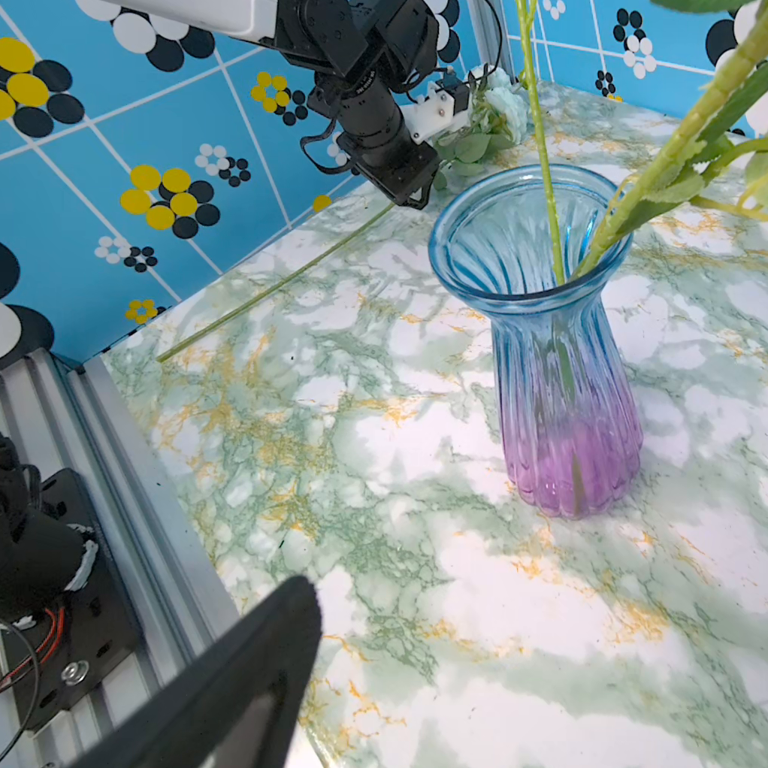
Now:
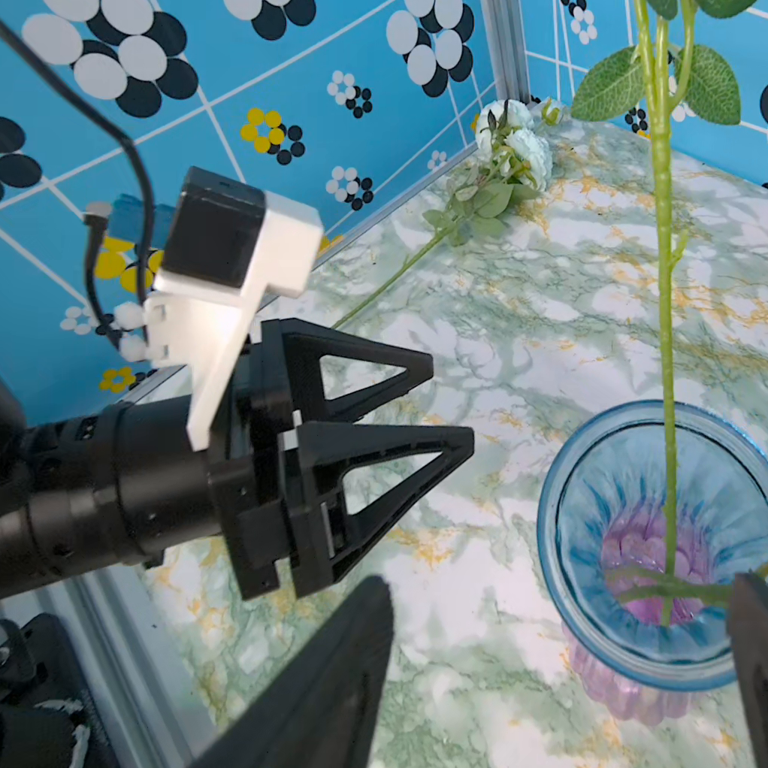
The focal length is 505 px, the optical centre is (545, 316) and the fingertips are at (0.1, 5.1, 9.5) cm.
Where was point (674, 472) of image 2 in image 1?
[555, 218]
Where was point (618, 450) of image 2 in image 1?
[512, 206]
